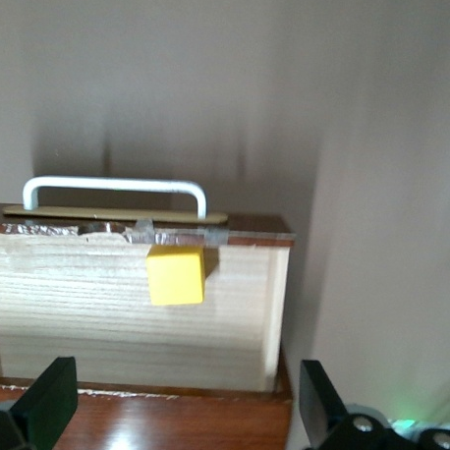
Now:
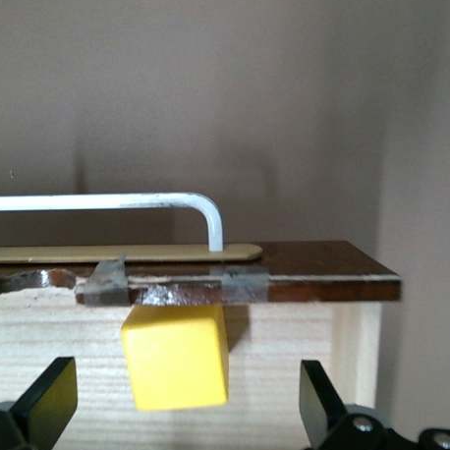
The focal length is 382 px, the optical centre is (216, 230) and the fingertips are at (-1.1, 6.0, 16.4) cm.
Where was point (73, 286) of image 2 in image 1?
[122, 232]
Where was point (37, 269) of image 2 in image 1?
[101, 222]
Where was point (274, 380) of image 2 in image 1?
[232, 297]
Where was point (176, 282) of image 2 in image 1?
[180, 233]
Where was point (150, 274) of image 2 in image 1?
[166, 228]
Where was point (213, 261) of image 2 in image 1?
[200, 223]
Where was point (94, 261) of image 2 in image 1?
[134, 219]
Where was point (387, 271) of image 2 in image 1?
[291, 231]
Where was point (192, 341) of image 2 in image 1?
[186, 266]
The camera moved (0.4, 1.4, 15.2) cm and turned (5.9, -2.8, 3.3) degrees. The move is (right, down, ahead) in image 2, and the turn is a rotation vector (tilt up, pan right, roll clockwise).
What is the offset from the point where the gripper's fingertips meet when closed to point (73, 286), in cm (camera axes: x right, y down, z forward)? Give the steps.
Match in image 1: (122, 232)
Lens distortion: small
Corrected for the turn = (122, 232) rotated by (-5.9, 2.8, -3.3) degrees = (142, 276)
Parallax in x = 142 - 73 = 69 px
Pixels from centre = 142 - 216 = -74 px
Depth = (focal length * move right - pixels from centre * move ahead) / parallax = (382 * 0.4 - (-74) * 15.2) / 69 = (152.8 - (-1124.8)) / 69 = 1277.6 / 69 = 18.5 cm
Right of the camera = (x - centre x) * depth / focal length = (73 - 216) * 18.5 / 382 = -6.9 cm
Down from the camera = (y - centre y) * depth / focal length = (286 - 230) * 18.5 / 382 = 2.7 cm
Offset = (right, down, depth) - fingertips = (-6.9, 2.7, 18.5) - (-1.1, 6.0, 16.4) = (-5.8, -3.3, 2.1) cm
Is that point where the fingertips would close? no
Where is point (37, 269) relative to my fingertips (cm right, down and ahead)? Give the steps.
Match in image 1: (101, 222)
Lens distortion: small
Corrected for the turn = (101, 222) rotated by (-5.9, 2.8, -3.3) degrees = (122, 267)
Parallax in x = 122 - 37 = 85 px
Pixels from centre = 122 - 216 = -94 px
Depth = (focal length * move right - pixels from centre * move ahead) / parallax = (382 * 0.4 - (-94) * 15.2) / 85 = (152.8 - (-1428.8)) / 85 = 1581.6 / 85 = 18.6 cm
Right of the camera = (x - centre x) * depth / focal length = (37 - 216) * 18.6 / 382 = -8.7 cm
Down from the camera = (y - centre y) * depth / focal length = (269 - 230) * 18.6 / 382 = 1.9 cm
Offset = (right, down, depth) - fingertips = (-8.7, 1.9, 18.6) - (-1.1, 6.0, 16.4) = (-7.6, -4.1, 2.2) cm
Is that point where the fingertips would close? no
